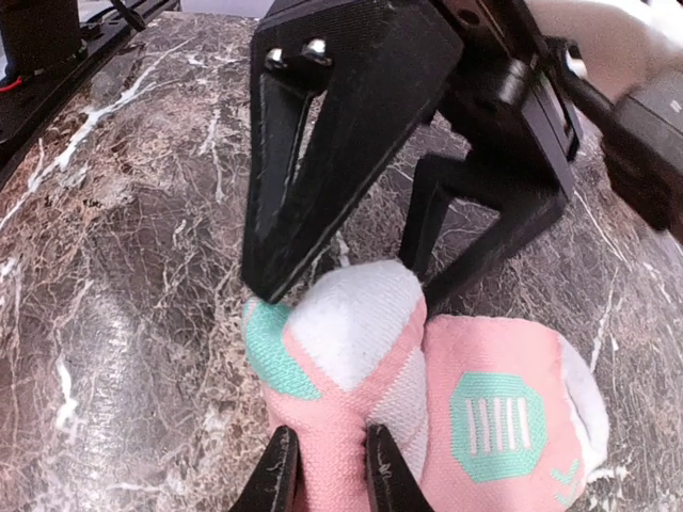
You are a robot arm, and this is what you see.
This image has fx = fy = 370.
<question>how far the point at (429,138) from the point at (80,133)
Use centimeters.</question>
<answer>~23.1 cm.</answer>
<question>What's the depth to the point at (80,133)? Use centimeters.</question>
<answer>~17.4 cm.</answer>
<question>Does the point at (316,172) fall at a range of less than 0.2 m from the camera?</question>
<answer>Yes.</answer>
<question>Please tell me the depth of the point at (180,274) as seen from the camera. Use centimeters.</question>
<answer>~14.0 cm.</answer>
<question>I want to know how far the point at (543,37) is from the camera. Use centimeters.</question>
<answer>~7.8 cm.</answer>
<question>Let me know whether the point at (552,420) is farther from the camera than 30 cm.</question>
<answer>No.</answer>
